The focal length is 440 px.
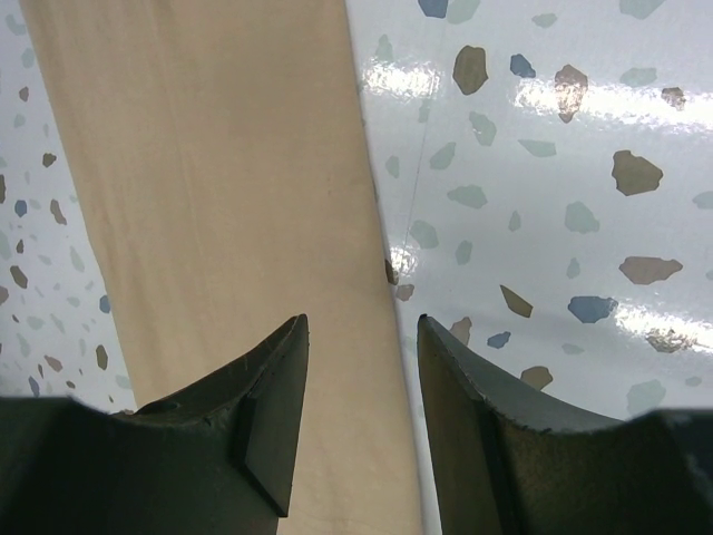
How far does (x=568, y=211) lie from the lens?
0.180 metres

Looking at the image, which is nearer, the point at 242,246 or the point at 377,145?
the point at 377,145

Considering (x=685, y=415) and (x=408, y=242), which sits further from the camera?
(x=408, y=242)

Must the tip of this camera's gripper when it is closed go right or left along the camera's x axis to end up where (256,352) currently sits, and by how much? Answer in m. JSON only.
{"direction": "left", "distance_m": 0.025}

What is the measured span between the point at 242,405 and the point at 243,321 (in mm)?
192

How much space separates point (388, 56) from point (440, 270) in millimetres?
99

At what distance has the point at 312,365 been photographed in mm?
249

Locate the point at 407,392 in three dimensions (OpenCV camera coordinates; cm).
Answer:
(2.2, 6.2, 22.9)

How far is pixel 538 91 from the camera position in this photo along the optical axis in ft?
0.572

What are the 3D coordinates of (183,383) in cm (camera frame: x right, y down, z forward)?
(-12.2, 7.3, 29.1)

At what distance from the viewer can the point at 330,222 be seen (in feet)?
0.732

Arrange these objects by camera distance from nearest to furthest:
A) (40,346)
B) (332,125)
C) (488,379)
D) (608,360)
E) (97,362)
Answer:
1. (488,379)
2. (608,360)
3. (332,125)
4. (97,362)
5. (40,346)

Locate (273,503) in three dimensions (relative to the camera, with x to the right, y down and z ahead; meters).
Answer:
(-0.020, 0.050, 0.095)

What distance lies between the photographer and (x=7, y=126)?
0.996 ft

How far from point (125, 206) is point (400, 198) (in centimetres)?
18.3

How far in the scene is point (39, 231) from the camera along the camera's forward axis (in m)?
0.316

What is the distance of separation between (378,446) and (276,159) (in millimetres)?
165

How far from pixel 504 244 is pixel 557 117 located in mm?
55

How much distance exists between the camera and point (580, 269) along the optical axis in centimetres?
18.3

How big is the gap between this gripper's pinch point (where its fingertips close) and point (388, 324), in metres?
0.076

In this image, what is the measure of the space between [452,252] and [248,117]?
0.126 meters

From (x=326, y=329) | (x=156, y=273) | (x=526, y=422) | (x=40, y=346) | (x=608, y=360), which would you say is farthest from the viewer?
(x=40, y=346)

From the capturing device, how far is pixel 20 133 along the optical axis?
11.81 inches

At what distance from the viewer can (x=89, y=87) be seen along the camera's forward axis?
0.265 metres

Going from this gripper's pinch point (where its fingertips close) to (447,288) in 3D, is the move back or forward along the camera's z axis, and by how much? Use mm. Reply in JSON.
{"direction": "forward", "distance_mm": 59}

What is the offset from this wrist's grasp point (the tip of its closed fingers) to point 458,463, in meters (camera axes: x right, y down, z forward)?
(0.020, 0.019, -0.064)

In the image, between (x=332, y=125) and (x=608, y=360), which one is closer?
(x=608, y=360)
